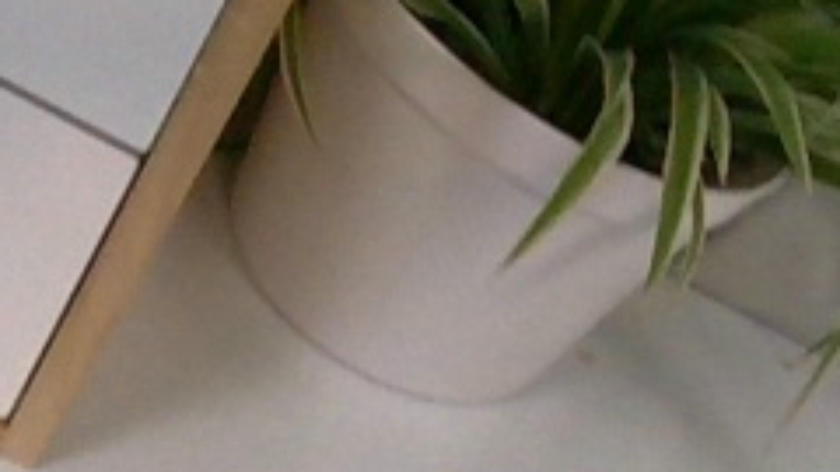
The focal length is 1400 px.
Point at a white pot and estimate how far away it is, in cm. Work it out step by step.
Pixel: (386, 215)
Edges: (271, 94), (579, 336)
Span in the image = √((579 − 271)² + (336 − 94)²) = 392 px
True span ≈ 13.5 cm
Distance = focal length × true span ÷ span in the image = 1400 × 13.5 ÷ 392 = 48.2 cm
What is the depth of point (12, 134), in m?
0.323
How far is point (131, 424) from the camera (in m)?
0.428
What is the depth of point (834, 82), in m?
0.394
